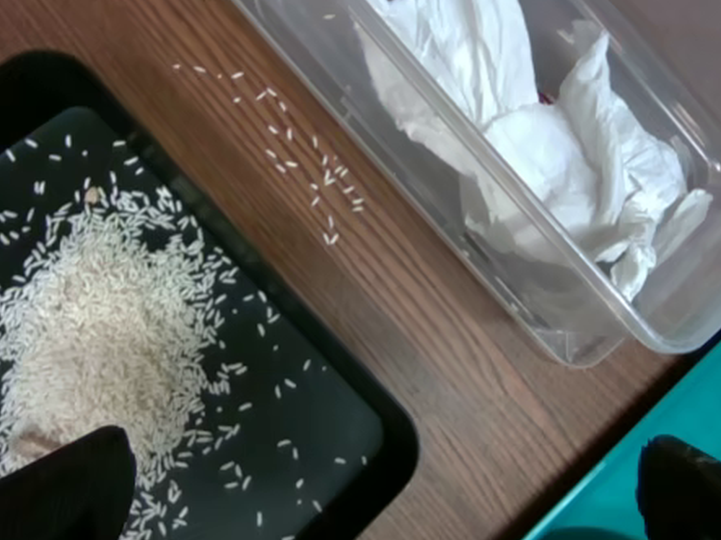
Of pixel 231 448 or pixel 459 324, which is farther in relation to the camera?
pixel 459 324

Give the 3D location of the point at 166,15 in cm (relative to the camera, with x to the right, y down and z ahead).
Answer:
(-11.0, -14.6, 30.7)

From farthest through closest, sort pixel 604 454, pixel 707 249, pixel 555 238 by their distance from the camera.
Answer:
1. pixel 707 249
2. pixel 604 454
3. pixel 555 238

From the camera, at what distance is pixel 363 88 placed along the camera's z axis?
12.05 inches

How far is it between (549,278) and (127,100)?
24.7 cm

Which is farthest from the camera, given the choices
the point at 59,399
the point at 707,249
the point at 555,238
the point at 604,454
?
the point at 707,249

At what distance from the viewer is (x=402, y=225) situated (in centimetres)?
30.7

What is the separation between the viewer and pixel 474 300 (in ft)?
1.00

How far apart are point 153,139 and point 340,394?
0.17 m

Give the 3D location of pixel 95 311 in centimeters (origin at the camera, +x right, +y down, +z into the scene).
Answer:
(-13.6, 2.1, 27.9)

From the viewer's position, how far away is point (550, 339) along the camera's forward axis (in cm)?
30.4

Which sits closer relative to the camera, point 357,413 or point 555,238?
point 555,238

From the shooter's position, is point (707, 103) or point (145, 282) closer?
point (145, 282)

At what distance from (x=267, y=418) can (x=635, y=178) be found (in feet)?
0.77

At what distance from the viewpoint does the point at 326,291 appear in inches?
11.68

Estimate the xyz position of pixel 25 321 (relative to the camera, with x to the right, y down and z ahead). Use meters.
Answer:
(-0.169, 0.026, 0.274)

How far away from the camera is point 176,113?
300mm

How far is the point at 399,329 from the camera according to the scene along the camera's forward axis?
11.75 inches

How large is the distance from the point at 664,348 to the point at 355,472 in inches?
6.56

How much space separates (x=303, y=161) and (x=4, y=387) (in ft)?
0.63

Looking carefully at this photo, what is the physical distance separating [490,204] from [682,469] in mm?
187

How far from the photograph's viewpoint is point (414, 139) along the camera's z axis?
0.27 metres

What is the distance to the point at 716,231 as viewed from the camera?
1.085 ft
